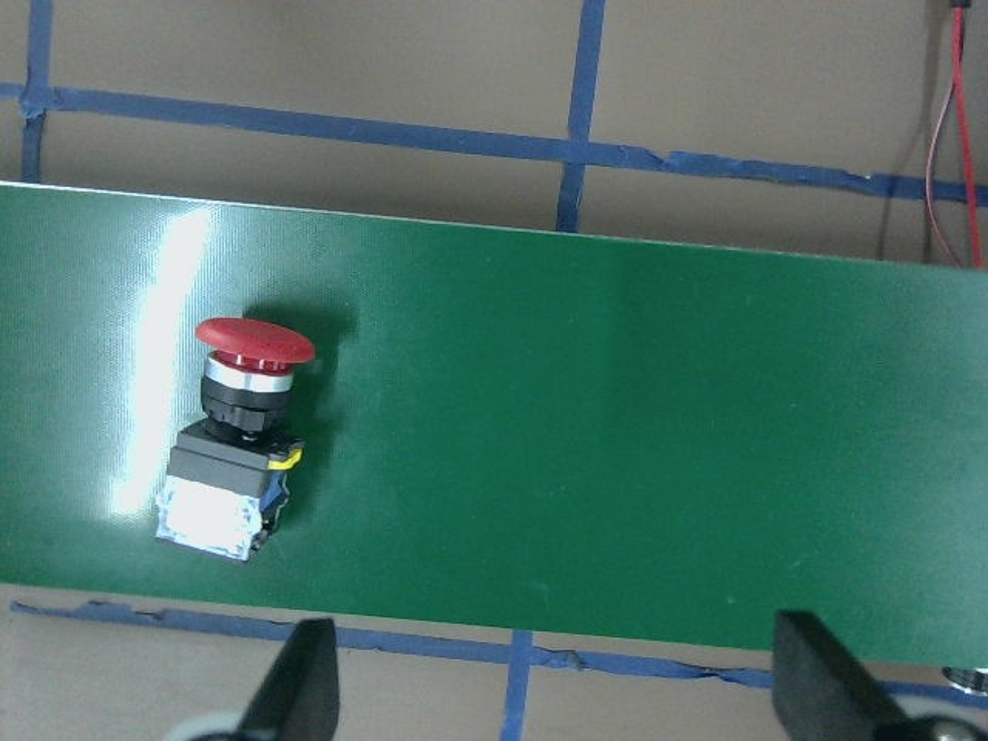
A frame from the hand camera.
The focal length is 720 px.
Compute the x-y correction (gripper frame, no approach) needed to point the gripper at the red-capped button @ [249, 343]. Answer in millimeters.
Shift 93mm to the left and 58mm up.
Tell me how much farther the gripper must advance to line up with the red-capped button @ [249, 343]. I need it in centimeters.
Around 8.1cm to go.
